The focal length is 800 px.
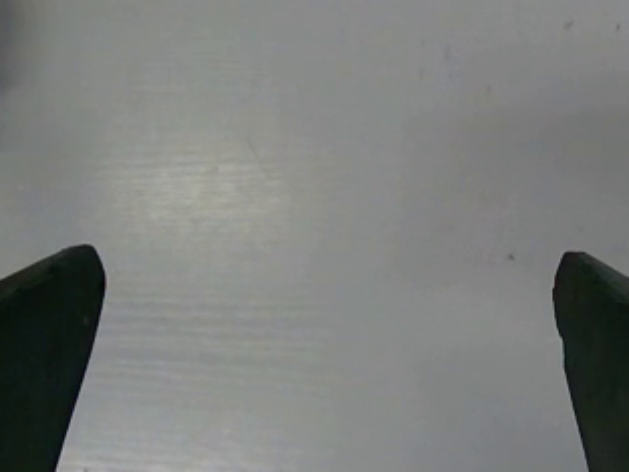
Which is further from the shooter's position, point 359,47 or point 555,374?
point 359,47

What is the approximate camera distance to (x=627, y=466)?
0.361 ft

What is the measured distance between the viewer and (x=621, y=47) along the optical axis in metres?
0.313

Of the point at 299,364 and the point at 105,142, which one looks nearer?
the point at 299,364

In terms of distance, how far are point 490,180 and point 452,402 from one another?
8.9cm

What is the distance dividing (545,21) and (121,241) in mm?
201

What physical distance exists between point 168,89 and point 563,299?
0.794ft

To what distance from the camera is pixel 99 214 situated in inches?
13.66

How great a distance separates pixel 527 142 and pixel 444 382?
0.102 m

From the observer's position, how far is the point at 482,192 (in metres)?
0.319

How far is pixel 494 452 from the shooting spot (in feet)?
1.024

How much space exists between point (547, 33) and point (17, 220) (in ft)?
0.793

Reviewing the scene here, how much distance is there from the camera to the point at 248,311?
333 millimetres

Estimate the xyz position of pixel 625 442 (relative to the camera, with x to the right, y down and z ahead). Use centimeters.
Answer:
(4.3, 2.9, 11.0)

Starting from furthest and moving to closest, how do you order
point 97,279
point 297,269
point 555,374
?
1. point 297,269
2. point 555,374
3. point 97,279

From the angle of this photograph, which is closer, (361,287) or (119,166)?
(361,287)

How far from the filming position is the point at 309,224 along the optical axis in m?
0.331

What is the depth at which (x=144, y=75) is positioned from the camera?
0.348 meters

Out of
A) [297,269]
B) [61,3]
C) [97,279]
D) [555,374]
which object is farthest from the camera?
[61,3]

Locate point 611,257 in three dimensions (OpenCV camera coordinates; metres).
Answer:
(0.117, 0.008, 0.309)

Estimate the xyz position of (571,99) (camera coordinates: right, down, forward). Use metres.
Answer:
(0.105, -0.055, 0.315)

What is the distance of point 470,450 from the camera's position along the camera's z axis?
314 millimetres

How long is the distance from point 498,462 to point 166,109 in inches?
7.87
